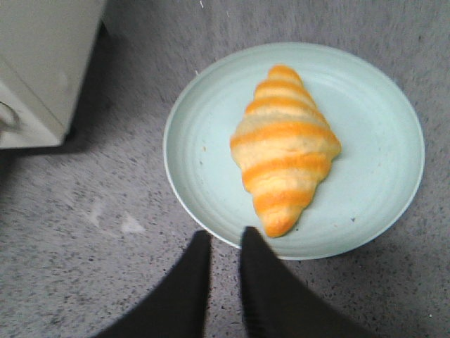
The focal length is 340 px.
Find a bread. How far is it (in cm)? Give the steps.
Position in the image: (285, 146)
Endpoints: (242, 172), (326, 121)
Size in pixels = √((326 − 242)² + (172 − 121)²) = 98 px
Physical size ≈ 7.5 cm
Depth = focal length × physical size ÷ size in pixels = 340 × 7.5 ÷ 98 = 26.0 cm
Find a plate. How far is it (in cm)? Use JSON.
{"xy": [369, 188], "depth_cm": 26.8}
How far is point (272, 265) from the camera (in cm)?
8.8
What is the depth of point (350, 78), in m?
0.307
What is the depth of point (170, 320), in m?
0.066
